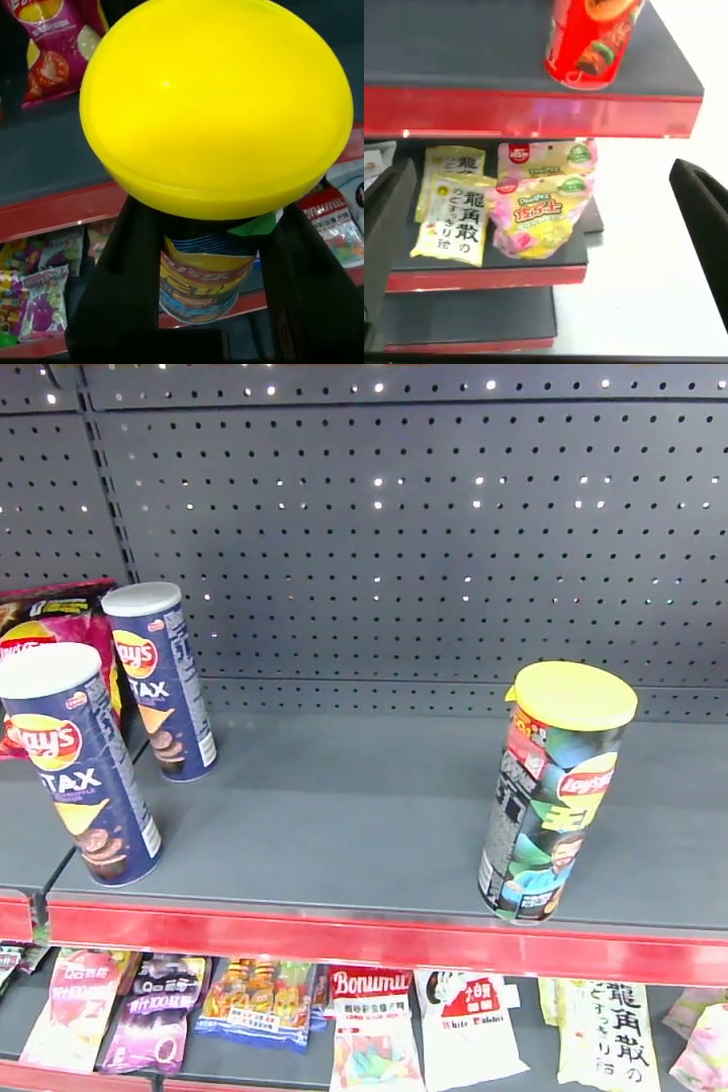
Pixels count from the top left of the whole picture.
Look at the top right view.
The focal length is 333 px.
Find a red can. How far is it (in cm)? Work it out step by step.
Position in the image: (591, 41)
Edge pixels: (550, 35), (626, 47)
Size in pixels = sqrt((626 - 550)^2 + (47 - 35)^2) = 77 px
Actual size: about 6.0 cm
Distance = focal length * actual size / size in pixels = 333 * 6.0 / 77 = 25.9 cm
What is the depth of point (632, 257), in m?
1.283
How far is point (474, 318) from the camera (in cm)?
95.8
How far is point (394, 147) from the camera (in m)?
0.730
